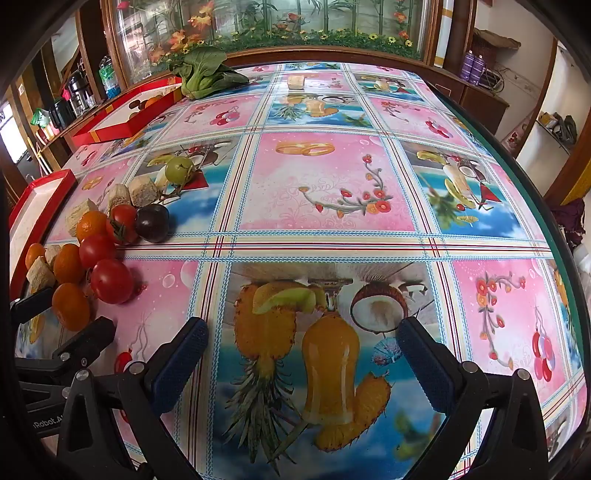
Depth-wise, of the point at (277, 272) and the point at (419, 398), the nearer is the point at (419, 398).
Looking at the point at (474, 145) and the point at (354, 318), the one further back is the point at (474, 145).
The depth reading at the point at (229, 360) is 4 inches.
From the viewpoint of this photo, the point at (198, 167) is 7 inches away.
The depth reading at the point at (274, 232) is 6 inches.
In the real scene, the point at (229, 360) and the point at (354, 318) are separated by 3 inches, point to point.
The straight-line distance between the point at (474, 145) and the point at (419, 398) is 13 inches.
